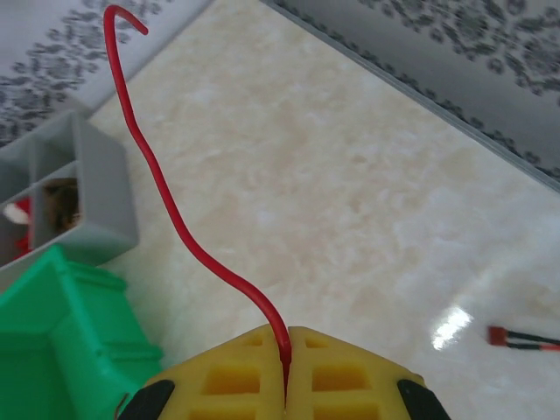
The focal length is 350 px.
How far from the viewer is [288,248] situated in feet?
1.07

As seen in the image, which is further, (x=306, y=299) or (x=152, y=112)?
(x=152, y=112)

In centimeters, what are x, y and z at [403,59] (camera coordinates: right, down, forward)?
(12.9, -16.2, 35.8)

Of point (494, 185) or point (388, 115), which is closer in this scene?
point (494, 185)

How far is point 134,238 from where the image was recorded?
15.14 inches

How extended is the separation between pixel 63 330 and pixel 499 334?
16.71 inches

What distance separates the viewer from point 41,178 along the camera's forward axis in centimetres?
37.2

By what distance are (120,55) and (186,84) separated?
117 millimetres

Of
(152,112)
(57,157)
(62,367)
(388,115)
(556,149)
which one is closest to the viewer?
(556,149)

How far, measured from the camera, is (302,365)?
6.9 cm

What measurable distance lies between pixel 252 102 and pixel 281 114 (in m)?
0.04

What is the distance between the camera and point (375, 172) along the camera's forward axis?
0.32 metres

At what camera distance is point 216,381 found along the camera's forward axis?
0.07 meters

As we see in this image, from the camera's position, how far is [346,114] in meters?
0.36

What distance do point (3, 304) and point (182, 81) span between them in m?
0.33

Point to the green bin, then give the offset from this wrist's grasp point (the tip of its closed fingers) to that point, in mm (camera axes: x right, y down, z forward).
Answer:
(61,324), offset (-247, 89, 291)

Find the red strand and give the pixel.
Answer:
(175, 218)

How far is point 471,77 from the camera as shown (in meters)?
0.30

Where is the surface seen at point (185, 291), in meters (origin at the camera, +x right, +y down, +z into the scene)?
(-0.096, 0.079, 0.349)
